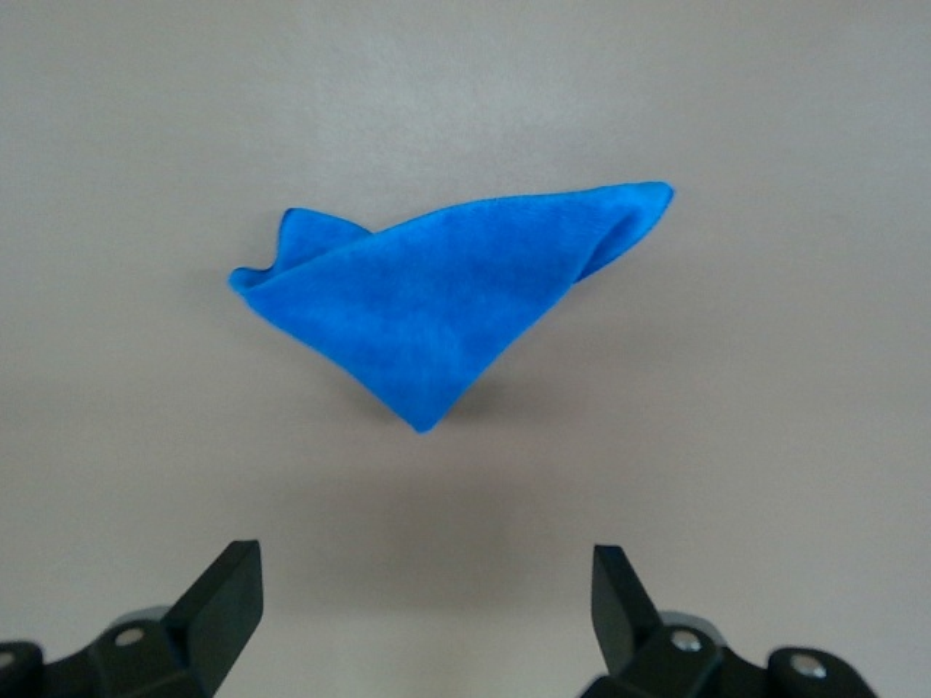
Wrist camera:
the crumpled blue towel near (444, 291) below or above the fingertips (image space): above
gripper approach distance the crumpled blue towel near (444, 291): 9.2 in
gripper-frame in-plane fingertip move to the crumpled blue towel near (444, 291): left: 0.2 in; up: 2.9 in
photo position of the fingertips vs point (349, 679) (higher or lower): higher
